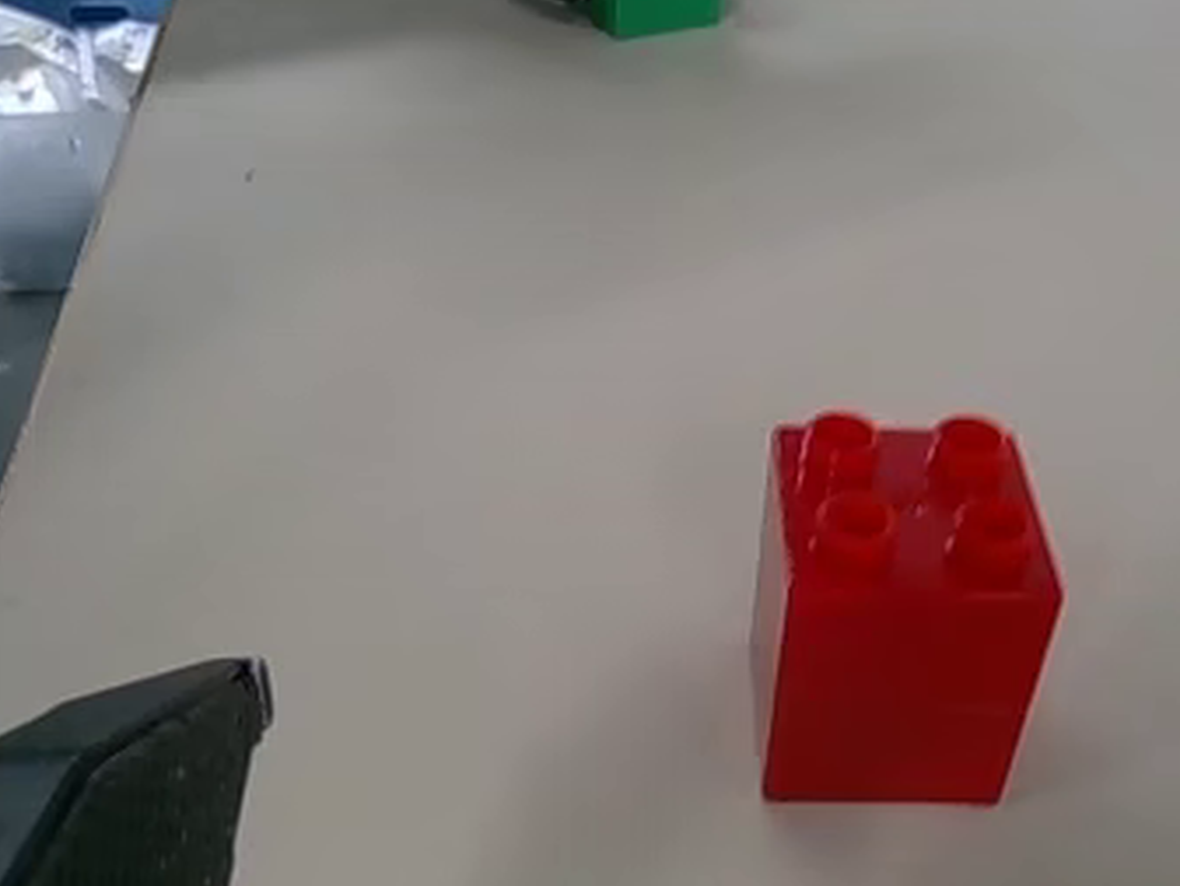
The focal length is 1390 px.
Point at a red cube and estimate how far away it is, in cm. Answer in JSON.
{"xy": [901, 607], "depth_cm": 15.3}
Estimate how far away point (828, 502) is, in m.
0.154
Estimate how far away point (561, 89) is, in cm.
32.7
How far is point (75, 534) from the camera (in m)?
0.209
